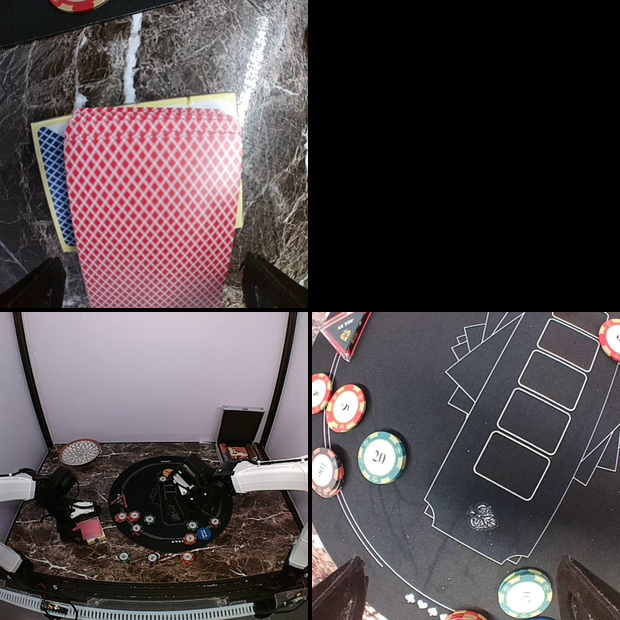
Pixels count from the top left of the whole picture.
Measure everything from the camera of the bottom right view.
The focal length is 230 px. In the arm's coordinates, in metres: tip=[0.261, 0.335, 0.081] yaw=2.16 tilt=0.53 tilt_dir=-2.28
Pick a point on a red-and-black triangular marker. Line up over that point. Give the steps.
Red-and-black triangular marker: at (350, 325)
Where the gripper would land: (476, 536)
Offset right in the picture ≈ -0.117 m
Offset up in the picture ≈ 0.187 m
Picture right, in the arm's axes = (cos(yaw), sin(yaw)) = (cos(2.16), sin(2.16)) = (-0.556, 0.831)
Picture up, in the arm's axes = (-sin(yaw), cos(yaw)) = (-0.831, -0.556)
Move = offset right * picture right + offset up * picture up = -0.117 * (-0.556, 0.831) + 0.187 * (-0.831, -0.556) = (-0.090, -0.201) m
New position = tip + move = (0.261, 0.335) + (-0.090, -0.201) = (0.171, 0.134) m
Length of the move = sqrt((-0.090)^2 + (-0.201)^2) = 0.220 m
Lined up to begin with (within 0.02 m)? 0.220 >= 0.02, so no
